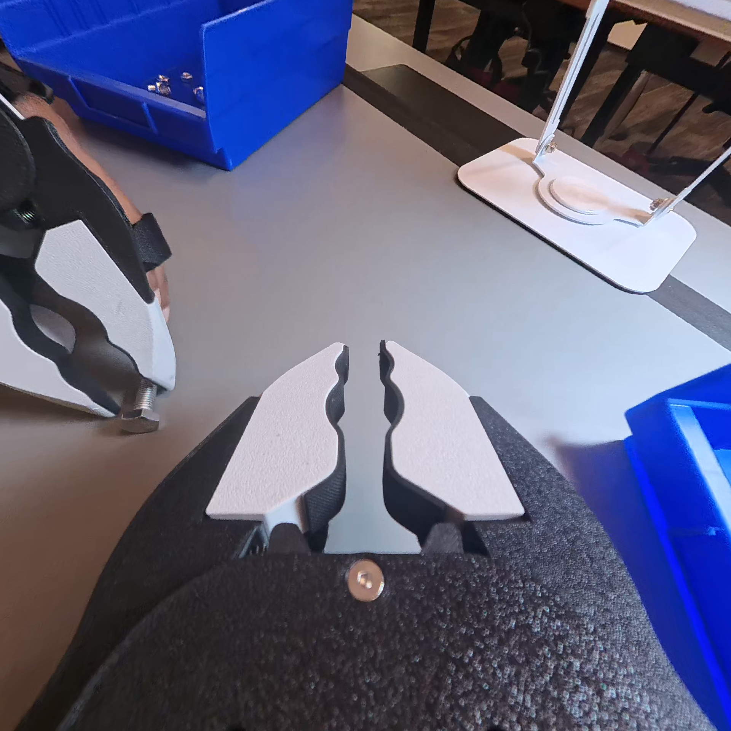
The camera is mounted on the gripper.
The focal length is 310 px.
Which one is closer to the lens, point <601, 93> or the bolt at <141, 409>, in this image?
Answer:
The bolt at <141, 409> is closest.
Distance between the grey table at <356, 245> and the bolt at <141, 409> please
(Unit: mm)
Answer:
The distance is about 200 mm.
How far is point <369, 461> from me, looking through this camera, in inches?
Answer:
7.1 in.
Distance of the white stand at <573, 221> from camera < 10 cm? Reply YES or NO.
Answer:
NO
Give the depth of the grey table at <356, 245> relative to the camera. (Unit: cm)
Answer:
I'd estimate 26.9 cm.
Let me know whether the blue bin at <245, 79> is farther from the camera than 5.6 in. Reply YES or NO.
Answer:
YES
